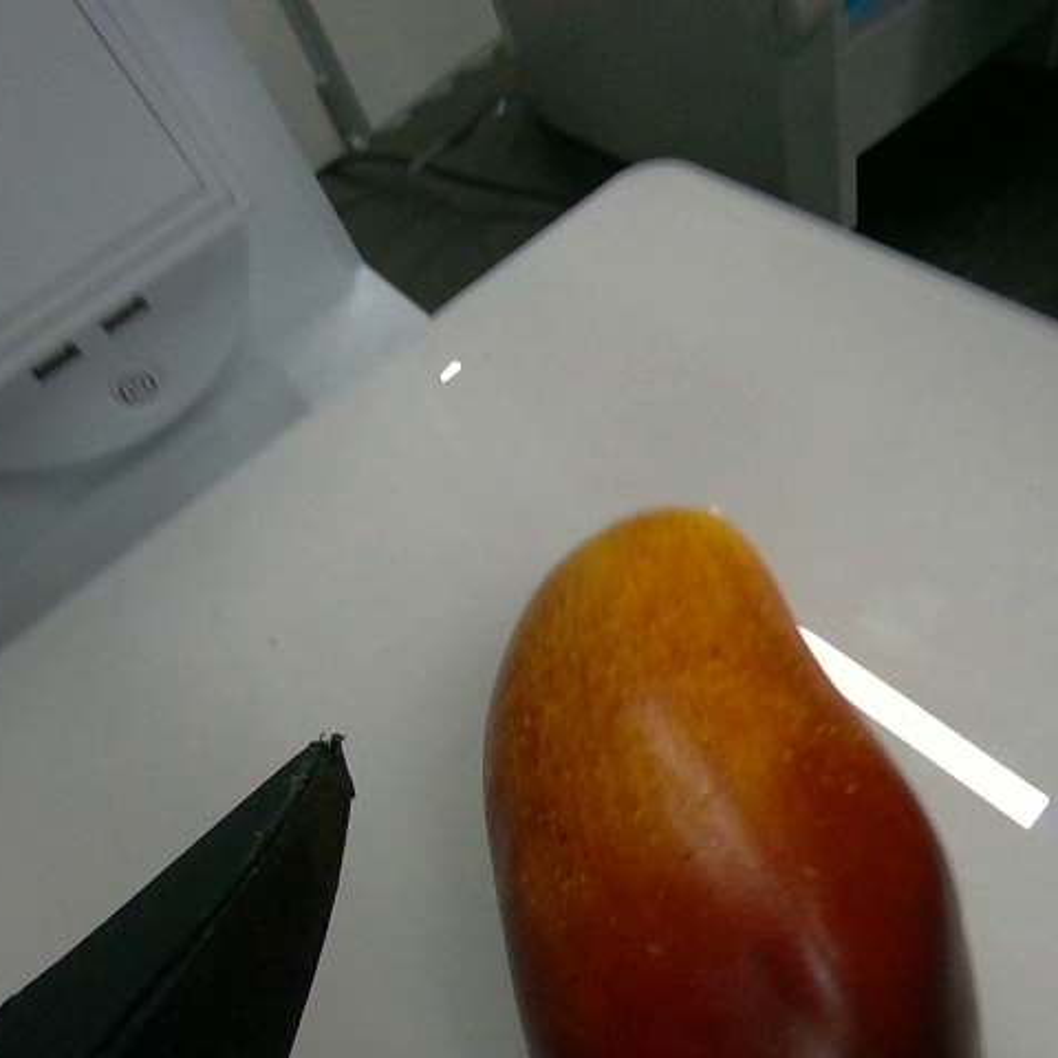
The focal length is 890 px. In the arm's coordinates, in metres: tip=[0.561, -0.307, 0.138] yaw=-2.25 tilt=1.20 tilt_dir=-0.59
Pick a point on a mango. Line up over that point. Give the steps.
Mango: pixel (713, 816)
Where the gripper would land: (717, 791)
Error right in the picture ~ -0.001 m
Error up in the picture ~ -0.003 m
Picture right, in the arm's axes = (cos(yaw), sin(yaw)) = (cos(-2.25), sin(-2.25)) = (-0.628, -0.778)
Picture up, in the arm's axes = (-sin(yaw), cos(yaw)) = (0.778, -0.628)
Move = error right * picture right + error up * picture up = -0.001 * (-0.628, -0.778) + (-0.003) * (0.778, -0.628) = (-0.002, 0.003) m
New position = tip + move = (0.561, -0.307) + (-0.002, 0.003) = (0.559, -0.304) m
Distance to move = sqrt((-0.002)**2 + 0.003**2) = 0.004 m
Lined up already (within 0.02 m)? 0.004 < 0.02, so yes
